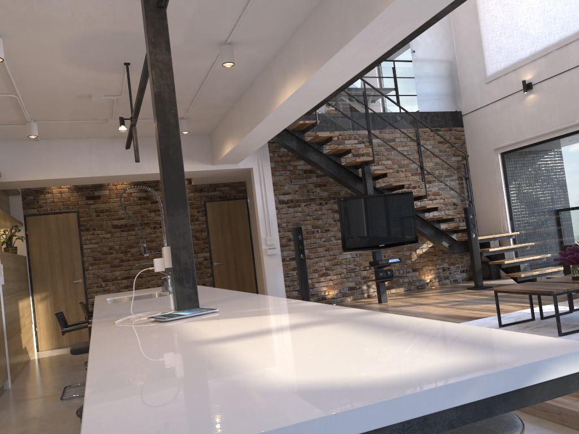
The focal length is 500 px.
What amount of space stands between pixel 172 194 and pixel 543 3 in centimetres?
699

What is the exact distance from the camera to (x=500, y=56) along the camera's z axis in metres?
7.87

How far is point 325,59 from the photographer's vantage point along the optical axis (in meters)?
3.63

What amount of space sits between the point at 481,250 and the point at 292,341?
22.5ft

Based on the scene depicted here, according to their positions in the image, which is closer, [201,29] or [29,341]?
[201,29]

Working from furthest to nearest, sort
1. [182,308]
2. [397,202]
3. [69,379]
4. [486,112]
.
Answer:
[486,112], [397,202], [69,379], [182,308]

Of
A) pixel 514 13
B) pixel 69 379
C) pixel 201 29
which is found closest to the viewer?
pixel 201 29

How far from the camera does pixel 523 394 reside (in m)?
0.79

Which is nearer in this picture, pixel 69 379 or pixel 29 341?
pixel 69 379

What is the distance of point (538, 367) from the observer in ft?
2.60

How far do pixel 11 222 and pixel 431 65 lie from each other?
7035mm

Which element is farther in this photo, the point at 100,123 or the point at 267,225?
the point at 267,225

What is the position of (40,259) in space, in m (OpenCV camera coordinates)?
(-3.88, 0.55, 7.82)

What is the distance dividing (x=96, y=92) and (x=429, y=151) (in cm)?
459

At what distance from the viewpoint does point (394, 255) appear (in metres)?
8.08

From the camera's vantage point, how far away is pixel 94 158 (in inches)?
259

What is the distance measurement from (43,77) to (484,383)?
463 cm

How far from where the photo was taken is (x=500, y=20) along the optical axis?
781 cm

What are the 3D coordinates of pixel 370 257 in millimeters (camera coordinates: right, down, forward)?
(1282, 526, 7919)

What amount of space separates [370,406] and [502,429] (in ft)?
2.39

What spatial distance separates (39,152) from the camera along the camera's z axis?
6354 mm

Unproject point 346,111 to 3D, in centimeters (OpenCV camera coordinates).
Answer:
(78, -156, 688)

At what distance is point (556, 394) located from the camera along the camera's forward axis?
32.0 inches
